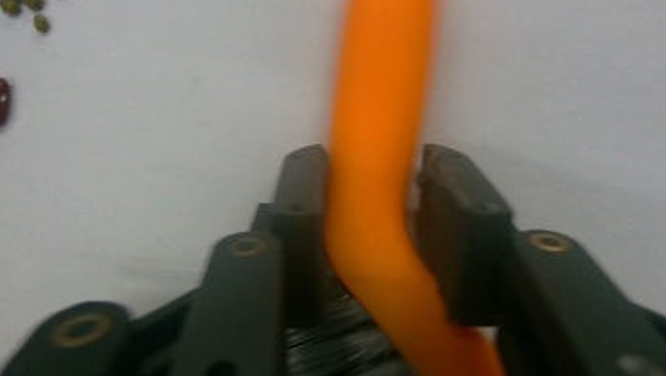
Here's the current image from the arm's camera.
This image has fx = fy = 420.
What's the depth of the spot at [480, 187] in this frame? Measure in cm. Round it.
~8 cm
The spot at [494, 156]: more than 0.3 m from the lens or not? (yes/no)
no
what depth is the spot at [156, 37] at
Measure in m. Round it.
~0.13 m
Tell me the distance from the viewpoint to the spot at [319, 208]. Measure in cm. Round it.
~7 cm
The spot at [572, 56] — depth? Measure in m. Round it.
~0.12 m
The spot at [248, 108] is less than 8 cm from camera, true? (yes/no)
no
